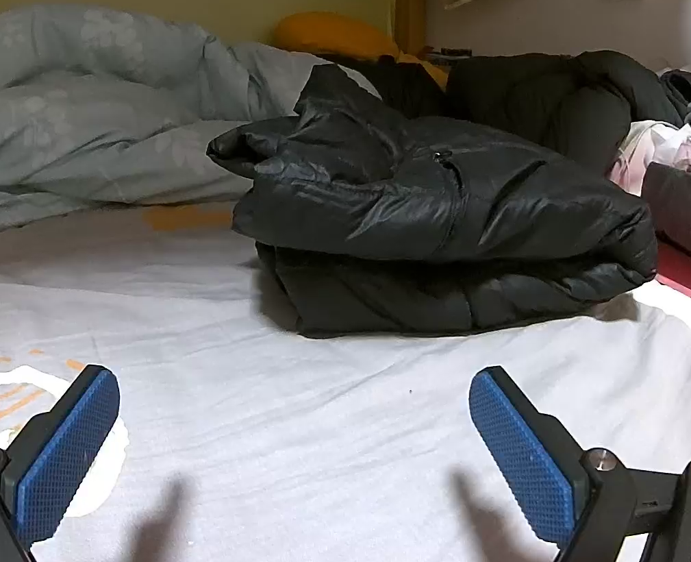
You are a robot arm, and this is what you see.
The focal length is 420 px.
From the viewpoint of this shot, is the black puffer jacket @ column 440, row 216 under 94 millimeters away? Nope.
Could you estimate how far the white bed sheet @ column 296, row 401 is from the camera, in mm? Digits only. 209
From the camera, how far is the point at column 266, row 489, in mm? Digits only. 162
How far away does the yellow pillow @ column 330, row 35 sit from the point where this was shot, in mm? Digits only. 906
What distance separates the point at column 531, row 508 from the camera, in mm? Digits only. 75
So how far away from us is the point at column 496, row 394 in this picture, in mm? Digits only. 98
